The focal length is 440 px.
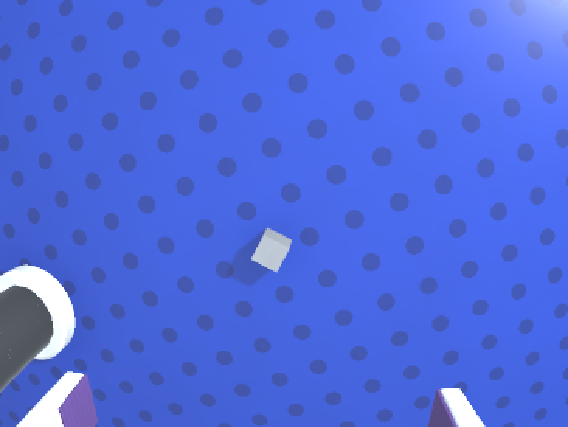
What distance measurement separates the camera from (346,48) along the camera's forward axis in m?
0.30

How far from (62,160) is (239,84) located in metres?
0.16

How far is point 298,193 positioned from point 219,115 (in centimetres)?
8.2

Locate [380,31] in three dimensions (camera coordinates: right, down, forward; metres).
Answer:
(0.069, -0.131, 0.297)

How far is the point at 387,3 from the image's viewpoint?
0.957ft

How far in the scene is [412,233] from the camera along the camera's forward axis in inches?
12.85

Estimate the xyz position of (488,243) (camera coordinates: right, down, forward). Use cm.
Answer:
(16.0, 2.2, 32.2)

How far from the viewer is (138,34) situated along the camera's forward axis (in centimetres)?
31.1

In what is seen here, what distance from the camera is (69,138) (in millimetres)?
334

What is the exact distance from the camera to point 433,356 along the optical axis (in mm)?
347

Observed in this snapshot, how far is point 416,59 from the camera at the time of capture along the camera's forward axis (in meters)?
0.30

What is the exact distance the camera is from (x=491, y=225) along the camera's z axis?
1.047 feet
